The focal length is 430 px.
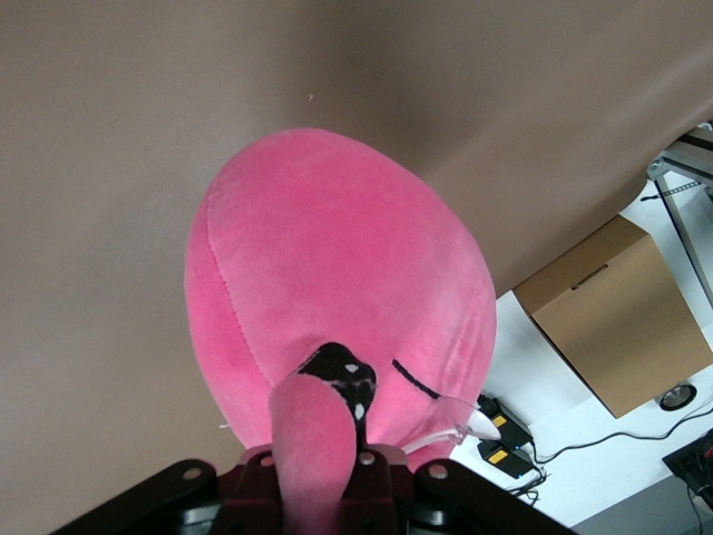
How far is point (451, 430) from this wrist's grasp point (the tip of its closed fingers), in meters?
0.052

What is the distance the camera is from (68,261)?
18.81 inches

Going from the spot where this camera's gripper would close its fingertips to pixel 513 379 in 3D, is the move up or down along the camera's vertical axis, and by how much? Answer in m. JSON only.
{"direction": "down", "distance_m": 0.113}

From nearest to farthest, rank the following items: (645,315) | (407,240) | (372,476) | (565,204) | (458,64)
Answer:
1. (372,476)
2. (407,240)
3. (458,64)
4. (565,204)
5. (645,315)

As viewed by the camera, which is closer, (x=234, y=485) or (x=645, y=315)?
(x=234, y=485)

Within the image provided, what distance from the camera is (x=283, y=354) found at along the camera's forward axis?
167 millimetres

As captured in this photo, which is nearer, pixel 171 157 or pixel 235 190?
pixel 235 190

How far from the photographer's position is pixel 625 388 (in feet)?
2.020

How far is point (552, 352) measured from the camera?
2.148 ft

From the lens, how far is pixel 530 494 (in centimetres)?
84.6

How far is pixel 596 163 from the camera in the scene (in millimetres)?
494

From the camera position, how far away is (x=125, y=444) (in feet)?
2.061

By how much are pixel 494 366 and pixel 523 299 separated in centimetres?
14.6

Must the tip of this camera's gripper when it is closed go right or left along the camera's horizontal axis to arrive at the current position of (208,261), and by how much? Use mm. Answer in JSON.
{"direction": "left", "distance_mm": 54}

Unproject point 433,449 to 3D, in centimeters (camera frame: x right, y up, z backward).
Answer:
(3.0, -7.2, -17.1)

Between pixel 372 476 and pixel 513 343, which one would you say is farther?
pixel 513 343

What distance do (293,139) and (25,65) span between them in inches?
12.78

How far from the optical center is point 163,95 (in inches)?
16.02

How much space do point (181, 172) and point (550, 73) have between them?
394 mm

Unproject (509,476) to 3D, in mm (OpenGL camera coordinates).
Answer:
(273, -377, -778)

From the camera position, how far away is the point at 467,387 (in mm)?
194

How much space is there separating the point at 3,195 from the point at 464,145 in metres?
0.480

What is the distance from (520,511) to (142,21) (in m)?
0.452

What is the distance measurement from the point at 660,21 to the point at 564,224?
223 mm

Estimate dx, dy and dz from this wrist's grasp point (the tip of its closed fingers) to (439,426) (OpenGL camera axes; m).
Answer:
(0.044, -0.005, -0.013)

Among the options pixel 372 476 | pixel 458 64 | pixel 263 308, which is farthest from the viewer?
pixel 458 64

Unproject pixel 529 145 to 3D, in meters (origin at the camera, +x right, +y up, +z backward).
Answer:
(0.188, 0.137, -0.474)
